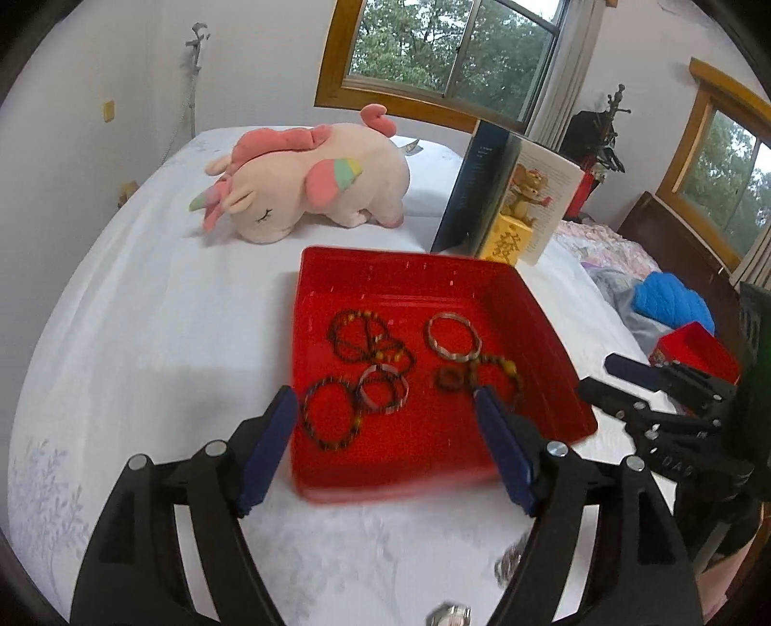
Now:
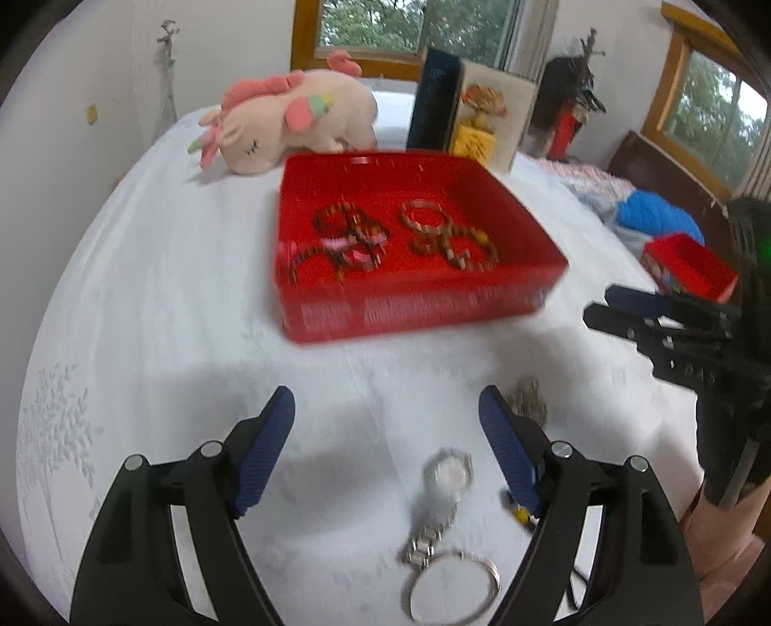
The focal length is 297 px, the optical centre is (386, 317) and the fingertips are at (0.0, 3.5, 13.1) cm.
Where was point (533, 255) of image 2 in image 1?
[562, 403]
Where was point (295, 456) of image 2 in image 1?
[308, 608]
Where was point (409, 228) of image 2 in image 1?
[435, 352]
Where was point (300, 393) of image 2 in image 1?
[311, 552]
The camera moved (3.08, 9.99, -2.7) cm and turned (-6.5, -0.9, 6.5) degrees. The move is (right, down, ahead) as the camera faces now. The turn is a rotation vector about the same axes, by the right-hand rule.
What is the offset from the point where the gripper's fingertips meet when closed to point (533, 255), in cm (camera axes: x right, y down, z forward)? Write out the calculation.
In image 1: (562, 403)
Lens distortion: too large to triangulate
Depth: about 27.5 cm
Right of the camera: about 15.2 cm
Down from the camera: about -6.3 cm
From the fingertips = (right, down, depth) - fingertips = (15.2, -6.3, 27.5) - (0.0, 3.5, 13.1) = (15.2, -9.8, 14.4) cm
Between the fingers? no
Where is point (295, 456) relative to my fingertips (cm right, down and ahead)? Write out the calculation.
In image 1: (308, 608)
Lens distortion: too large to triangulate
Depth: about 17.5 cm
Right of the camera: about -6.1 cm
Down from the camera: about 9.2 cm
From the fingertips = (right, down, depth) - fingertips = (-6.1, 9.2, 17.5) - (0.0, 3.5, 13.1) = (-6.1, 5.7, 4.4) cm
Between the fingers? no
